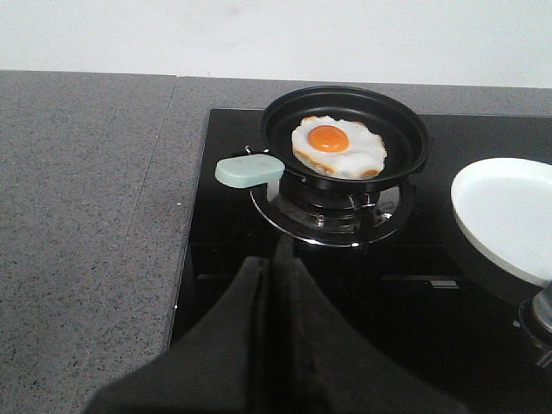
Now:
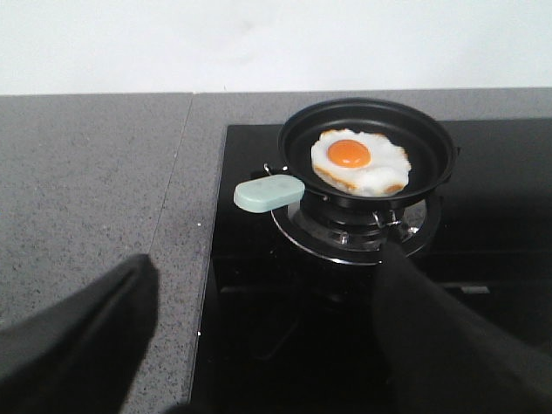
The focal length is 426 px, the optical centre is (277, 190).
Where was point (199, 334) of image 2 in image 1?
[176, 307]
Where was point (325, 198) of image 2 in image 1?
[304, 180]
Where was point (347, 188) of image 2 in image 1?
[325, 171]
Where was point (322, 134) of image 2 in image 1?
[303, 120]
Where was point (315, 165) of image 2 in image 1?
[295, 148]
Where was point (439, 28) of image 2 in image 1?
[421, 24]
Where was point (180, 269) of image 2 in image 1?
[158, 246]
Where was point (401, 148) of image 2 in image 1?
[378, 136]
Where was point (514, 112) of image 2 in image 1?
[488, 109]
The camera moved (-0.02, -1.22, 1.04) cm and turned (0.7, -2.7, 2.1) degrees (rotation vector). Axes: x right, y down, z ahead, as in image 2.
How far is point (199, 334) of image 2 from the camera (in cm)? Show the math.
Same point in image 1: (176, 307)
Lens distortion: small
Without the rotation = (176, 307) rotated by (-0.7, 2.7, -2.1) degrees = (201, 315)
Shift in y = 315 − 334 = -19 px
Pixels from centre = 315 − 190 = 125 px
Depth = (focal length × move down − pixels from centre × move ahead) / shift = (426 × (-1.22) − 125 × 1.04) / (-19) = (-519.72 − 130) / (-19) = -649.72 / (-19) = 34.2 cm
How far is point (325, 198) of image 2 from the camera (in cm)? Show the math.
Same point in image 1: (304, 180)
Lens distortion: small
Without the rotation = (304, 180) rotated by (-0.7, 2.7, -2.1) degrees = (324, 184)
Shift in y = 184 − 198 = -14 px
Pixels from centre = 184 − 190 = -6 px
Depth = (focal length × move down − pixels from centre × move ahead) / shift = (426 × (-1.22) − (-6) × 1.04) / (-14) = (-519.72 − (-6.24)) / (-14) = -513.48 / (-14) = 36.7 cm
